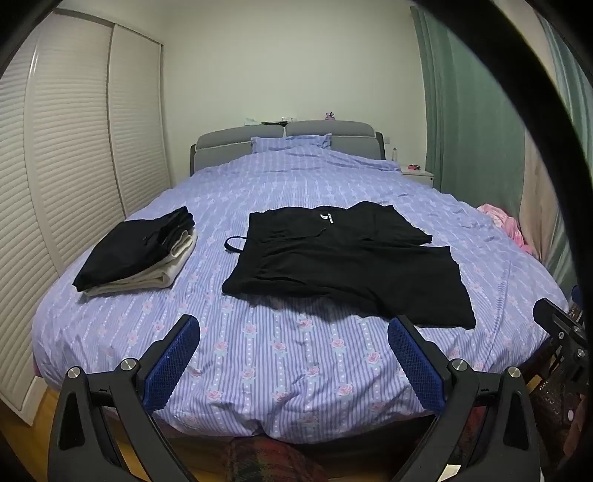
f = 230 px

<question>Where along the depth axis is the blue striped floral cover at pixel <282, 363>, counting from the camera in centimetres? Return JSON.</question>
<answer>{"result_cm": 30}</answer>
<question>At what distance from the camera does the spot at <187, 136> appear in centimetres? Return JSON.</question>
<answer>{"result_cm": 205}</answer>
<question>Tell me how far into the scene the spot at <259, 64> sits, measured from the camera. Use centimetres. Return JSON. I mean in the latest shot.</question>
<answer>{"result_cm": 176}</answer>
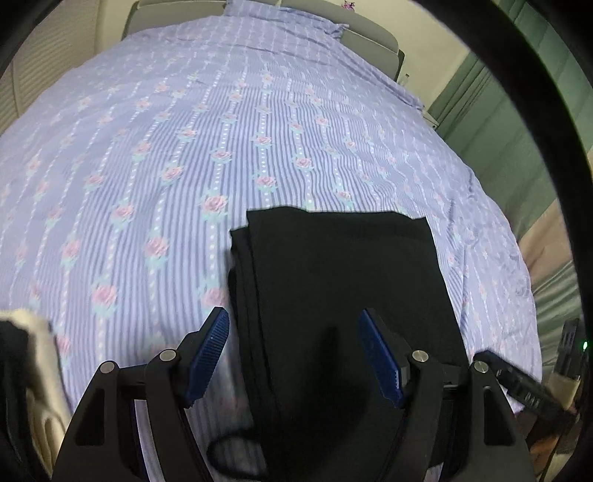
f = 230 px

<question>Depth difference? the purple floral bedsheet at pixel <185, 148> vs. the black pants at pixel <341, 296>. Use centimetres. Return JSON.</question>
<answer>{"result_cm": 7}</answer>
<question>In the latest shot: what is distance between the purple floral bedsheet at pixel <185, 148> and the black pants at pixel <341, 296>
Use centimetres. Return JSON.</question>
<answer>{"result_cm": 23}</answer>
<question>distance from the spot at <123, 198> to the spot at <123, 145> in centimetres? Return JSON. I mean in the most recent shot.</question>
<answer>{"result_cm": 9}</answer>
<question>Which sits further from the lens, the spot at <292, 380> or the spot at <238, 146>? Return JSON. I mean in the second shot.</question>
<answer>{"result": "spot at <238, 146>"}</answer>
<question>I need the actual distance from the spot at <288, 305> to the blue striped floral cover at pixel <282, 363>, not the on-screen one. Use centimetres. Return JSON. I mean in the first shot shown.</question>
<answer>{"result_cm": 12}</answer>
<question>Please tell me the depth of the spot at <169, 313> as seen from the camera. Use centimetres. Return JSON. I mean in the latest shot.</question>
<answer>{"result_cm": 15}</answer>
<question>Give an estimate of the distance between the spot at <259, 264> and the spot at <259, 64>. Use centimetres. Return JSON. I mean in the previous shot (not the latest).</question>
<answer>{"result_cm": 235}</answer>
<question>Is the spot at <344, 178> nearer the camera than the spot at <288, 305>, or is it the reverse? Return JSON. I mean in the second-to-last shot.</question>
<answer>{"result": "spot at <288, 305>"}</answer>
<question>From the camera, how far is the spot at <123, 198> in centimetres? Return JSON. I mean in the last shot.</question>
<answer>{"result_cm": 17}</answer>
